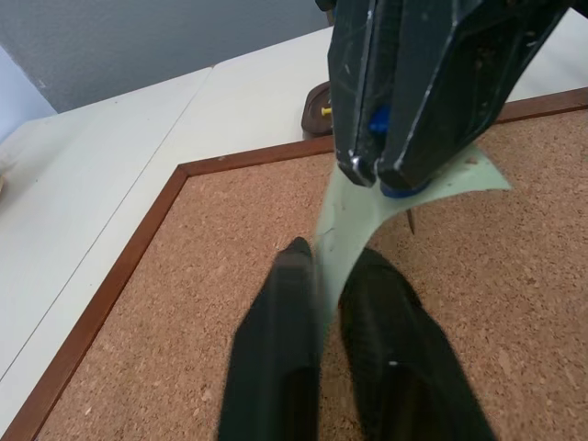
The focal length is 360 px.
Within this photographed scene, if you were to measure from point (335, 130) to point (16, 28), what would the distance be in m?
0.840

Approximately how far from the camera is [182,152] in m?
0.341

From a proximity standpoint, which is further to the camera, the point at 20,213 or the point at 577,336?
the point at 20,213

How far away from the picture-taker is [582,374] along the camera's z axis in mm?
110

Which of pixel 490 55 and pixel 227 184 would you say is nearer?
pixel 490 55

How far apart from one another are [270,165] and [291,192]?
0.130 ft

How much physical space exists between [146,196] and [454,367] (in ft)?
0.947

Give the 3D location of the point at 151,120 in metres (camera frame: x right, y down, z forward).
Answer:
(-0.172, -0.125, 0.438)

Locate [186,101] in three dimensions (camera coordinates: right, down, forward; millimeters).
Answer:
(-132, -152, 447)

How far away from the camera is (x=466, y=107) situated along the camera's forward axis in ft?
0.183

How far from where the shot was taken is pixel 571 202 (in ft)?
0.503

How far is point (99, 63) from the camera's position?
68.4 centimetres

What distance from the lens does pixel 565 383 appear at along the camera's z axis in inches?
4.32

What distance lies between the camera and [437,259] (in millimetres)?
156

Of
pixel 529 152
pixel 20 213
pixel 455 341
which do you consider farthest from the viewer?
pixel 20 213

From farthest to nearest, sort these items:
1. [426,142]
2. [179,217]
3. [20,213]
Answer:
1. [20,213]
2. [179,217]
3. [426,142]

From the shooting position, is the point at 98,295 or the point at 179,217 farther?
the point at 179,217

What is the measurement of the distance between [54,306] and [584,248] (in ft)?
0.946

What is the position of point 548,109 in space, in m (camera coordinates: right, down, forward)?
(0.142, -0.063, 0.198)

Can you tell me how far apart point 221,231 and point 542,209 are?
165 millimetres

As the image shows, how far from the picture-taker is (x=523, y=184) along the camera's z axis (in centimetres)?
16.9

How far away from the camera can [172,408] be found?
5.78 inches

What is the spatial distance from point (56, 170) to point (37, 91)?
0.424 m
